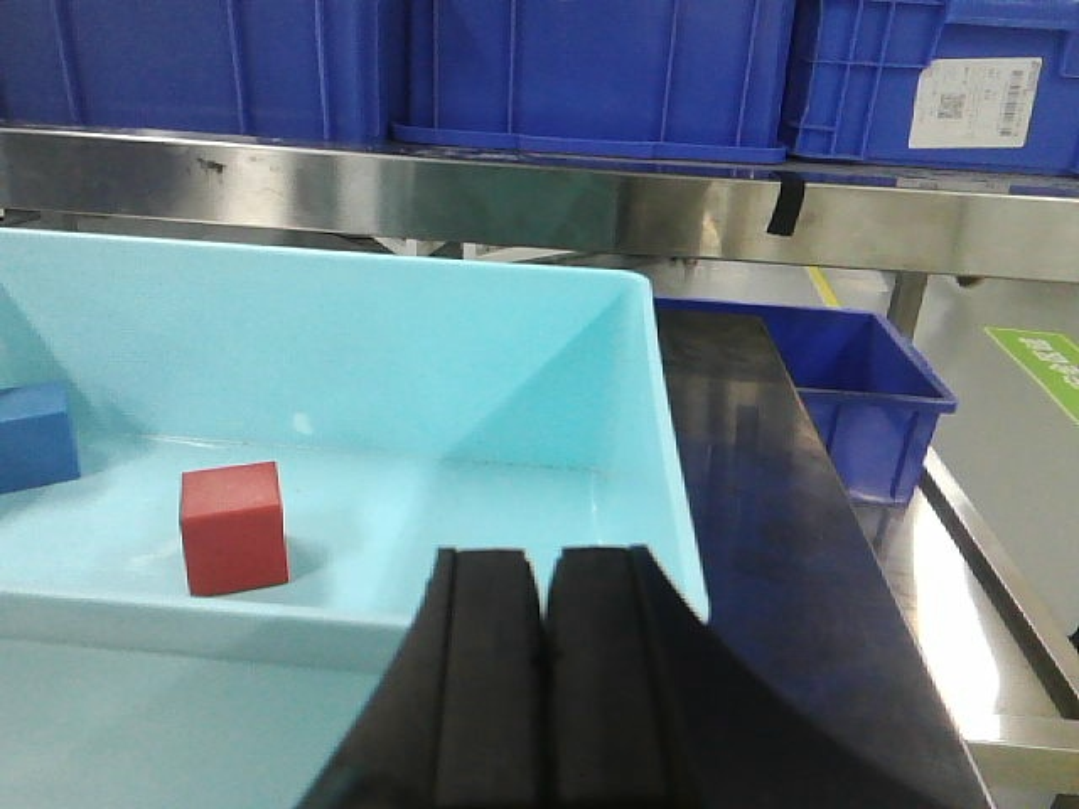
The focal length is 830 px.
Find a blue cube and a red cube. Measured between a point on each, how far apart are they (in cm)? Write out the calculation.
Blue cube: pixel (39, 454), depth ≈ 36.3 cm
Red cube: pixel (230, 504), depth ≈ 29.3 cm
Offset across the image ≈ 10.8 cm
Depth offset = 36.3 - 29.3 = 7.0 cm
Straight-line distance = √(offset across the image² + depth offset²) = √(10.8² + 7.0²) = 12.9 cm
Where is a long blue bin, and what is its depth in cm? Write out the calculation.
Pixel: (582, 76)
Edge pixels: (410, 80), (783, 80)
Span in the image = 783 - 410 = 373 px
True span ≈ 32.2 cm
Distance = focal length · true span / span in the image = 830 · 32.2 / 373 = 71.7 cm
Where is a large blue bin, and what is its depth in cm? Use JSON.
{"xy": [282, 68], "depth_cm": 63.3}
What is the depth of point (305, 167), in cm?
58.5
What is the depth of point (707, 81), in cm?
71.6
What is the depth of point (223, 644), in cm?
17.1
